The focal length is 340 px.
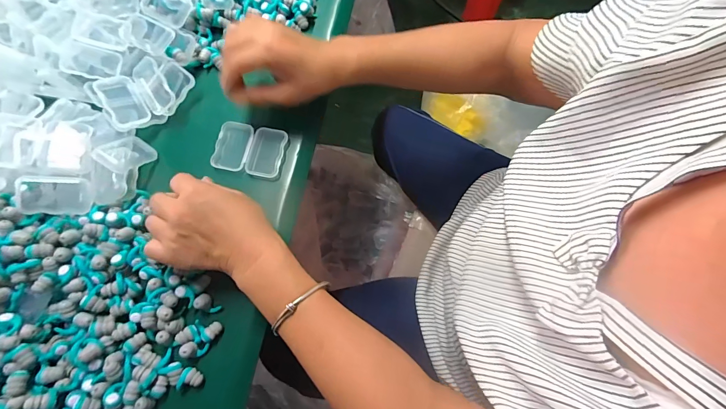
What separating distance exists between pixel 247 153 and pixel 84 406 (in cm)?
26.6

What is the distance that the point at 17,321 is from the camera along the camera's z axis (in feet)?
0.98

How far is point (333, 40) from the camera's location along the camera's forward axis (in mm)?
350

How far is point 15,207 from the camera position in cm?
31.6

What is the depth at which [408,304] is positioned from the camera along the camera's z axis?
538 millimetres

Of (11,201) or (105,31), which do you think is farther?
(105,31)

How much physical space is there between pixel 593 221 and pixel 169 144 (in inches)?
16.83

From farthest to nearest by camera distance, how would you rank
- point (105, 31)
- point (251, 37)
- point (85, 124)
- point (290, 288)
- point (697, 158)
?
point (105, 31) > point (85, 124) > point (251, 37) > point (290, 288) > point (697, 158)

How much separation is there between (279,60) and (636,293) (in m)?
0.32

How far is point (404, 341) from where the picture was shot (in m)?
0.50

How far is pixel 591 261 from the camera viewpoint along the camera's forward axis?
0.22 meters

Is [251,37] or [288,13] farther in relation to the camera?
[288,13]

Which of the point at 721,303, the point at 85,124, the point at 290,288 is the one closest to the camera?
the point at 721,303

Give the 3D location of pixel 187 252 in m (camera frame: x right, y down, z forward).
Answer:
(-0.147, 0.040, 0.288)

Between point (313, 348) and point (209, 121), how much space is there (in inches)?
12.00

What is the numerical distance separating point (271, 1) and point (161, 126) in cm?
19.9

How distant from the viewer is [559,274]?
245 millimetres

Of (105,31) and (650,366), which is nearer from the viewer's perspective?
(650,366)

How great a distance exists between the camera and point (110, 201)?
1.162 feet

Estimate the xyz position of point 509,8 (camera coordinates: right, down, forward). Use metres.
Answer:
(0.548, -0.731, 1.287)

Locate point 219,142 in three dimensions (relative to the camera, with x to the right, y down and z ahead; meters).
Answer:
(-0.159, -0.068, 0.380)

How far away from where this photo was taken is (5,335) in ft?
0.95

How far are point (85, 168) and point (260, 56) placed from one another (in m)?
0.21
